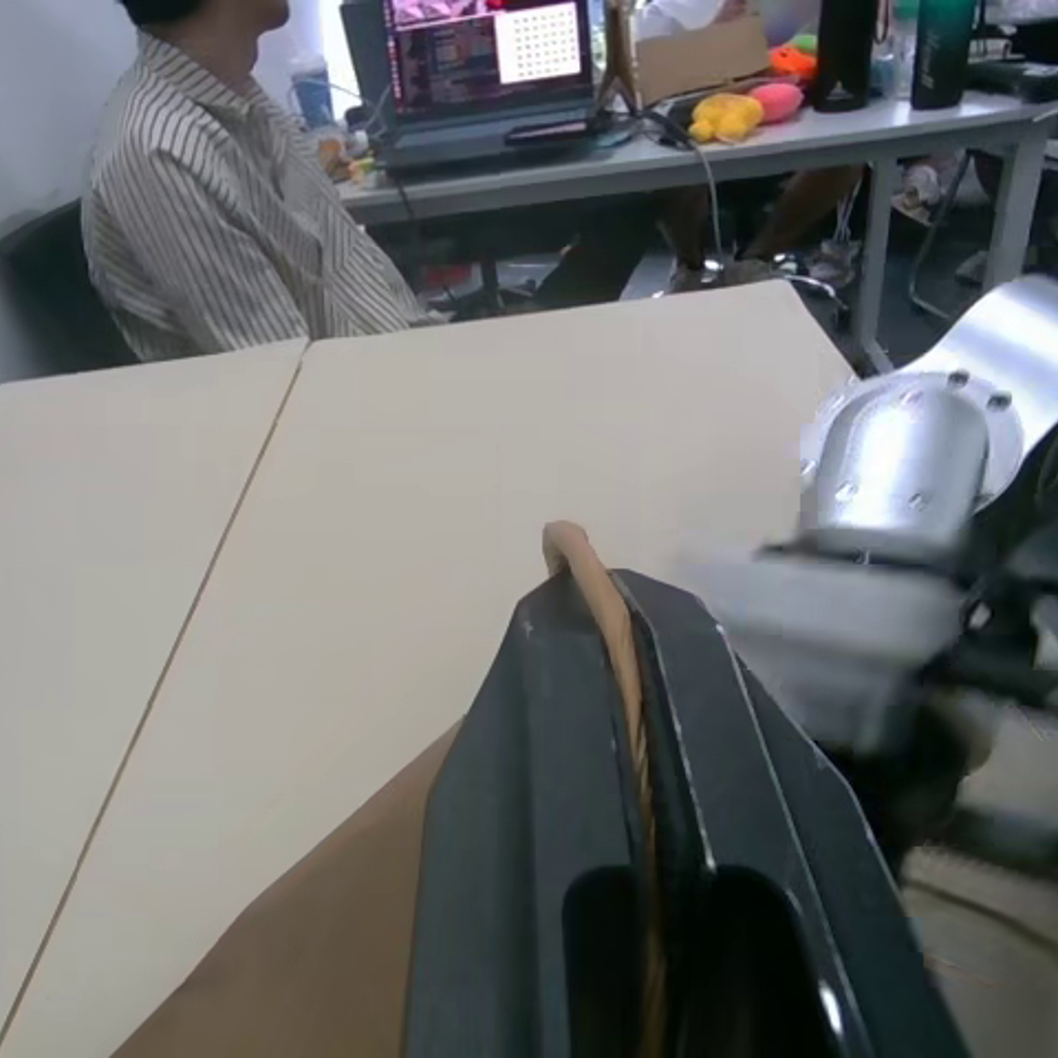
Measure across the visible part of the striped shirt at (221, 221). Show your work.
Actual span ~ 28.7 cm
Endpoints: (106, 302), (314, 157)
Apparent span = sqrt((314 - 106)**2 + (302 - 157)**2) = 254 px
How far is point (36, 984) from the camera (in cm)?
28.7
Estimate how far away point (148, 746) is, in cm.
37.7
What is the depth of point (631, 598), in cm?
8.1
